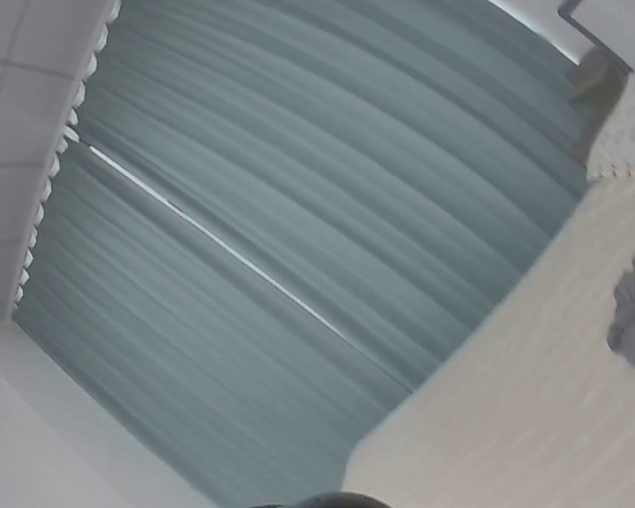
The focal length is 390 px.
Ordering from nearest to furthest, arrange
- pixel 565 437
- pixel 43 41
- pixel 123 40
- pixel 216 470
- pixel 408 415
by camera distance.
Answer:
1. pixel 565 437
2. pixel 408 415
3. pixel 43 41
4. pixel 123 40
5. pixel 216 470

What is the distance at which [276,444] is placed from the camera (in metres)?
2.207

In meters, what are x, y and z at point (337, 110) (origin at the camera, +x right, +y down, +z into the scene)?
(0.109, -0.671, 1.876)

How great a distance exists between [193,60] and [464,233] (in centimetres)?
160.0

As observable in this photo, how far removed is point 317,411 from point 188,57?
6.756 ft

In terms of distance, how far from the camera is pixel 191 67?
1.977 meters

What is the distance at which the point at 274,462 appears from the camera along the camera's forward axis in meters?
2.232

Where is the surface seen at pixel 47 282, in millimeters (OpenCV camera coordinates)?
(-1941, 151, 2435)

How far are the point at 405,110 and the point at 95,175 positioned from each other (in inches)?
70.84

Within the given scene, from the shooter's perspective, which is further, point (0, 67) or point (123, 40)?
point (123, 40)

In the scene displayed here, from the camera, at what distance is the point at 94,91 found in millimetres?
2116

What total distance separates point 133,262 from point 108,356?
2.493 ft

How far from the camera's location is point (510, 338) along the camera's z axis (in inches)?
49.01

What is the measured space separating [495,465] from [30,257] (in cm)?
303.9

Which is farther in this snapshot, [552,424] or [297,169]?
[297,169]

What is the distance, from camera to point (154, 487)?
2.230 meters

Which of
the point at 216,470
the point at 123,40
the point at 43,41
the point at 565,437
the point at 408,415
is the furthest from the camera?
the point at 216,470

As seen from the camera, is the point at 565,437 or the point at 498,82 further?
the point at 498,82

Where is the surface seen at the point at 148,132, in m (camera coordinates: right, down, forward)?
(-0.918, -0.716, 2.083)

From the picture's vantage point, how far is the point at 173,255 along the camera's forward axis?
2.164 metres

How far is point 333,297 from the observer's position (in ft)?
6.602

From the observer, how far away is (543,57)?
1665mm

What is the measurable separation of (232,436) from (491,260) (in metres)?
1.791
